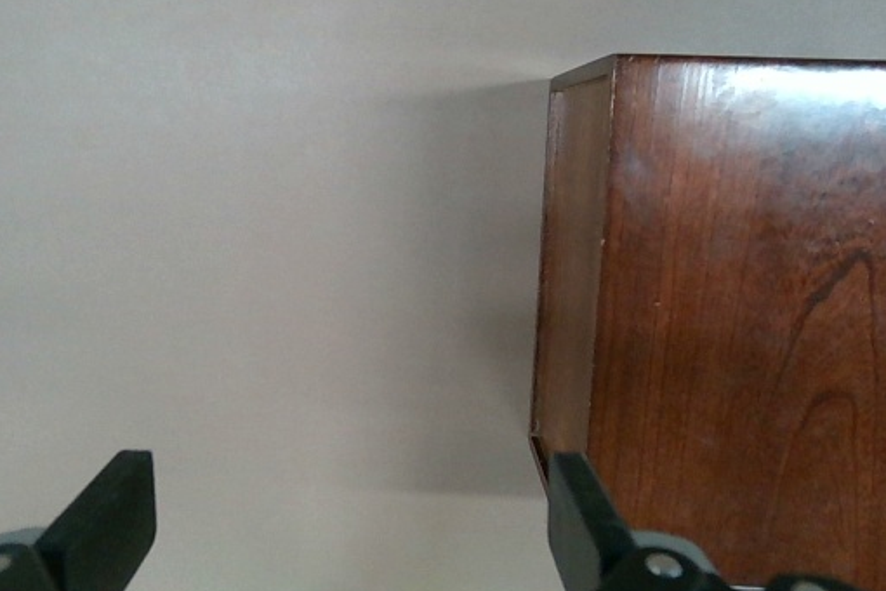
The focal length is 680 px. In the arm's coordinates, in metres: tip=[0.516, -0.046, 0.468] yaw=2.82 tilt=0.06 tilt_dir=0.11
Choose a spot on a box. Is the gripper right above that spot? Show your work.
Box: pixel (753, 332)
Spot straight below the gripper: (409, 242)
Offset right in the image ≈ 0.220 m
Offset up in the image ≈ -0.034 m
Image right, in the arm's axes = (cos(yaw), sin(yaw)) = (cos(2.82), sin(2.82)) = (-0.949, 0.316)
Image up, in the arm's axes = (-sin(yaw), cos(yaw)) = (-0.316, -0.949)
Move = offset right × image right + offset up × image up = 0.220 × (-0.949, 0.316) + (-0.034) × (-0.316, -0.949) = (-0.198, 0.102) m
Target = tip + move = (0.516, -0.046) + (-0.198, 0.102) = (0.318, 0.056) m
Distance to move = √((-0.198)² + 0.102²) = 0.223 m
Lined up (within 0.02 m)? 0.223 ≥ 0.02, so no
